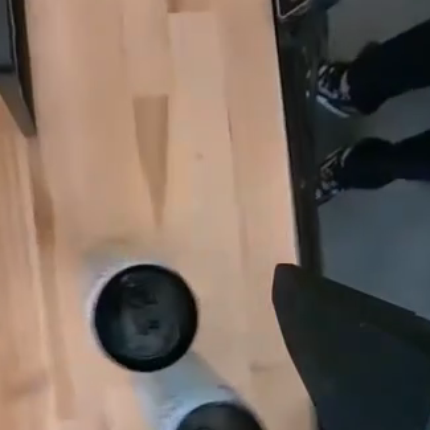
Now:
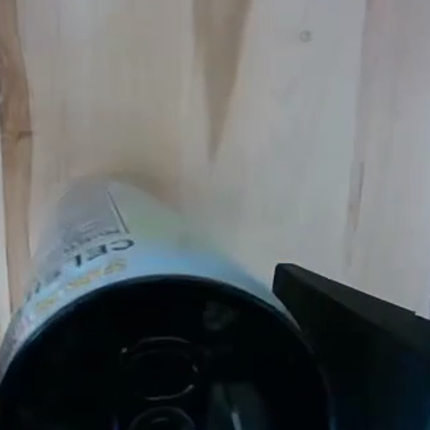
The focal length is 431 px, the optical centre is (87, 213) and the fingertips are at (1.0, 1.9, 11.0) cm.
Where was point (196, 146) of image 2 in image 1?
[148, 219]
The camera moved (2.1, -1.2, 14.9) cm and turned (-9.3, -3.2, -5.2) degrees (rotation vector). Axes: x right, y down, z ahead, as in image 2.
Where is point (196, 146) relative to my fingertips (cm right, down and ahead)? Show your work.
Match in image 1: (148, 219)
Lens distortion: small, but the shift is too small to rely on once the turn is undone
Depth by eye ≈ 21.0 cm
Right of the camera = (x − centre x) × depth ÷ focal length = (196 − 87) × 21.0 ÷ 431 = 5.3 cm
Down from the camera = (y − centre y) × depth ÷ focal length = (146 − 213) × 21.0 ÷ 431 = -3.3 cm
Offset = (right, down, depth) − fingertips = (5.3, -3.3, 21.0) − (1.0, 1.9, 11.0) = (4.3, -5.2, 10.0) cm
Between the fingers? no
